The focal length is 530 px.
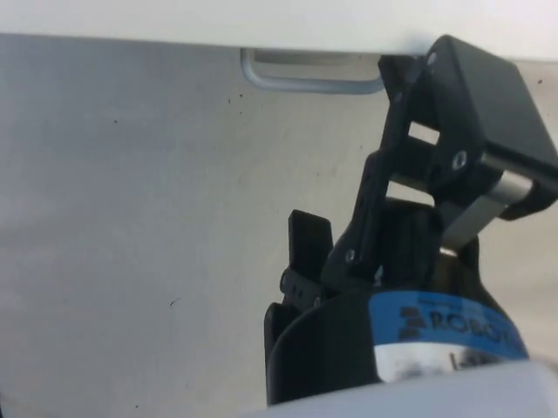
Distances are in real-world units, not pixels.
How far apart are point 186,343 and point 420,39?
1.788 feet

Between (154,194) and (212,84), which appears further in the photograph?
(154,194)

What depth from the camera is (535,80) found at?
20.79 inches

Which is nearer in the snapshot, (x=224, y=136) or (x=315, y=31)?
(x=315, y=31)

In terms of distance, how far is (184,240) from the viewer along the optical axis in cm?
59.8

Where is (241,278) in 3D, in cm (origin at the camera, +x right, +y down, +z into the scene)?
(-4.6, 7.0, 62.0)

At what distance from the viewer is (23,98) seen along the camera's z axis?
529 millimetres

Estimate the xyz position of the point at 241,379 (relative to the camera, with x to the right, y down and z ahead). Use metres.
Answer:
(-0.050, 0.206, 0.682)

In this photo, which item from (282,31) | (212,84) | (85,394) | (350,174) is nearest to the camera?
(282,31)

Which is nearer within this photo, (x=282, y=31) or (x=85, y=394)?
(x=282, y=31)

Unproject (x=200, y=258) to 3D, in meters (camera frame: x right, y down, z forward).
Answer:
(-0.092, 0.046, 0.608)

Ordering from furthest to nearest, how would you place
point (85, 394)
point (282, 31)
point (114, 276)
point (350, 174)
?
point (85, 394), point (114, 276), point (350, 174), point (282, 31)

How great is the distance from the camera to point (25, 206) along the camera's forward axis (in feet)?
1.893

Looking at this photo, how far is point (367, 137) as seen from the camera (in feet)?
1.805

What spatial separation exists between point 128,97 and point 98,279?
0.716ft

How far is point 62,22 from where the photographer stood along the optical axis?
17.7cm

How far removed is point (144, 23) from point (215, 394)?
1.948 feet

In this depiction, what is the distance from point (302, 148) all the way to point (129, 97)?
0.182 metres

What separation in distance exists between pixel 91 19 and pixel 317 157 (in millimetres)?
396

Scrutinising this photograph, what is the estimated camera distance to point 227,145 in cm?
55.2

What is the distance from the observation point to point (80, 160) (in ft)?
1.826

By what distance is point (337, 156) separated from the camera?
0.559 metres

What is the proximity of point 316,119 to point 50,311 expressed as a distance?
0.386 meters
